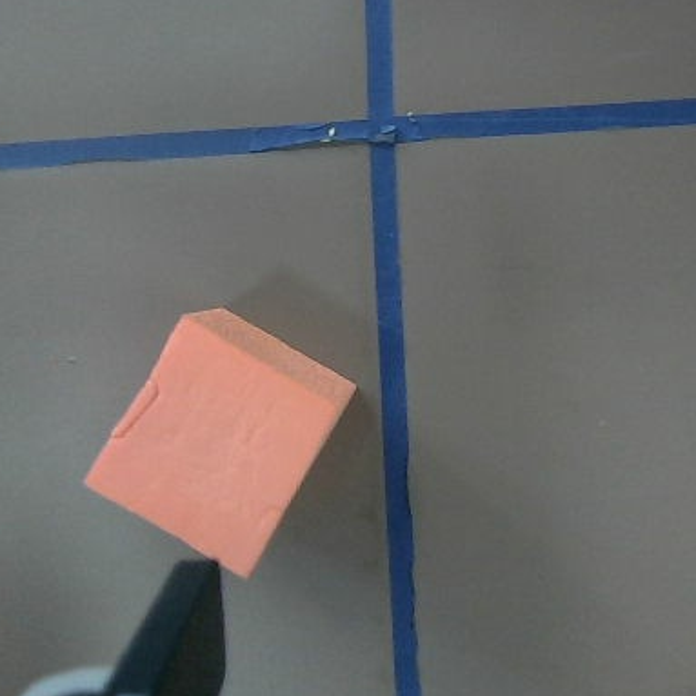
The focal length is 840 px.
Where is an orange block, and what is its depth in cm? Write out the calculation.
Pixel: (211, 453)
Edge pixels: (142, 390), (300, 481)
Apparent size = √((300 - 142)² + (481 - 390)²) = 182 px
Actual size ≈ 5.6 cm
Distance from the camera = focal length · actual size / apparent size = 840 · 5.6 / 182 = 25.8 cm
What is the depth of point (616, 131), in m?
0.32
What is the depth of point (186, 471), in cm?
25.7
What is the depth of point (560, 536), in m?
0.32
